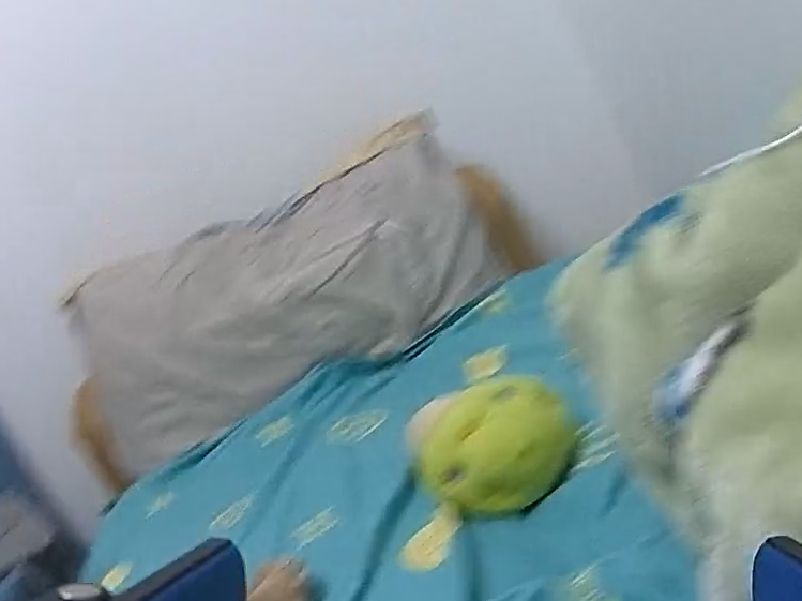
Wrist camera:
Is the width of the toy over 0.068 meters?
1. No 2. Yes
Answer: 2
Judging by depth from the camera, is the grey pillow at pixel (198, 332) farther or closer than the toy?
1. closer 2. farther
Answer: 2
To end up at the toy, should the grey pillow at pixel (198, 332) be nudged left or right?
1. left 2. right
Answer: 2
